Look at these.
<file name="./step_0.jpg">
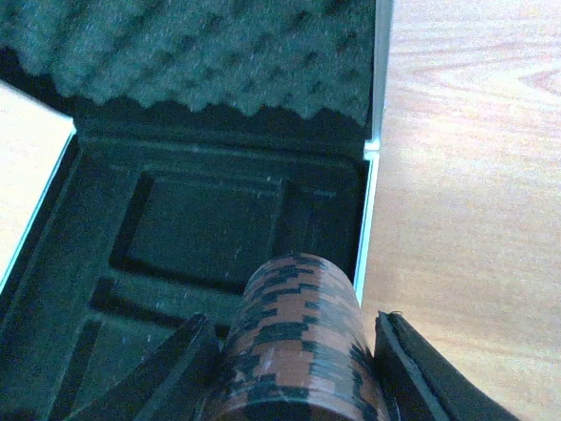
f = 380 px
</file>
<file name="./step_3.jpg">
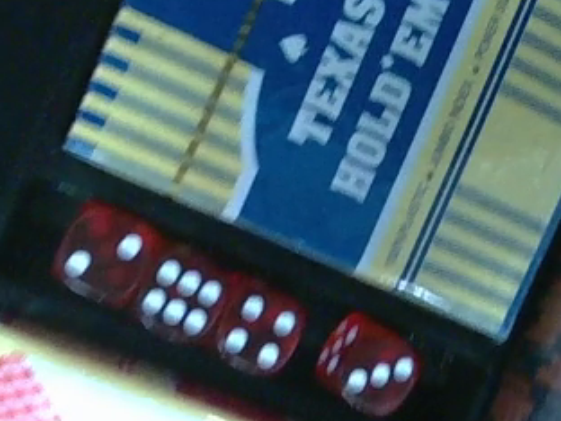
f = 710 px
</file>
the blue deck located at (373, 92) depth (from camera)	12.9 cm
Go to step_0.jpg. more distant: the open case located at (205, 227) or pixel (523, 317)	the open case located at (205, 227)
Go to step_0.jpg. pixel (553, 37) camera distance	25.1 cm
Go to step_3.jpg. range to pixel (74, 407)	11.9 cm
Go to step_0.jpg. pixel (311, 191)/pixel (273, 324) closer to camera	pixel (273, 324)
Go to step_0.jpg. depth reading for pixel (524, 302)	19.5 cm
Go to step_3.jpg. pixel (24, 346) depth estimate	11.8 cm
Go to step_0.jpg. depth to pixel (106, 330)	22.5 cm
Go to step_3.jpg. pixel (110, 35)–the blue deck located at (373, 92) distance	4.7 cm
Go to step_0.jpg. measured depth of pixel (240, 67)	17.3 cm
